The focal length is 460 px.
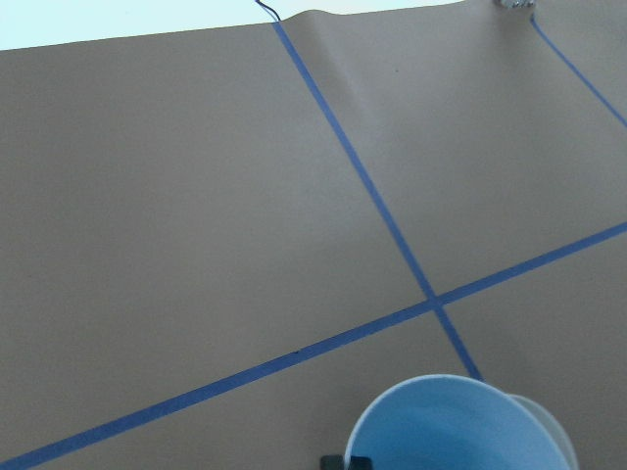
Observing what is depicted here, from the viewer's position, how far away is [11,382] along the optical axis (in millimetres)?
312

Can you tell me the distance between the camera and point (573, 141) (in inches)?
22.21

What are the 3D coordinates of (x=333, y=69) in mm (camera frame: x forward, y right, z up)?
(546, 23, 202)

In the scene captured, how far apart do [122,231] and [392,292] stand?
238 millimetres

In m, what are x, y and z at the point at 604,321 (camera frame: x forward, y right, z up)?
(0.433, 0.277, -0.080)

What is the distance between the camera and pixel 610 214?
51.0 cm

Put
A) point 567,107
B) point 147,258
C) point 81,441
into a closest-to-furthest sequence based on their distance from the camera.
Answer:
point 81,441
point 147,258
point 567,107

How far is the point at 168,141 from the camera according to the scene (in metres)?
0.44

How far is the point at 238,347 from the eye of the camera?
35.4cm

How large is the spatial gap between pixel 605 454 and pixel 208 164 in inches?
16.75

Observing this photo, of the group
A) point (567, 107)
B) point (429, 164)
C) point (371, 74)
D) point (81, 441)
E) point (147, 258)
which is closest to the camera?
point (81, 441)

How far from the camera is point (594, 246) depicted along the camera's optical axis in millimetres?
481

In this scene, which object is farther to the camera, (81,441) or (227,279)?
(227,279)

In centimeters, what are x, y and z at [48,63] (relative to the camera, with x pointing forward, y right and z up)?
(46.6, -27.3, 18.0)

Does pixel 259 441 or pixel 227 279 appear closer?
pixel 259 441

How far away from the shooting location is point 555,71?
63.7cm

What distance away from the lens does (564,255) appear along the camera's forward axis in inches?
18.37

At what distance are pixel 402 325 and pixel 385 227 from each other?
99 millimetres

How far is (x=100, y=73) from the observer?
47.2 centimetres

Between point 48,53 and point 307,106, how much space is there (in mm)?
275

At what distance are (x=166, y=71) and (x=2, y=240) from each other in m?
0.24

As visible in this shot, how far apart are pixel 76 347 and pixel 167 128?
225mm

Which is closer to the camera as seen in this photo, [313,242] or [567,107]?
[313,242]
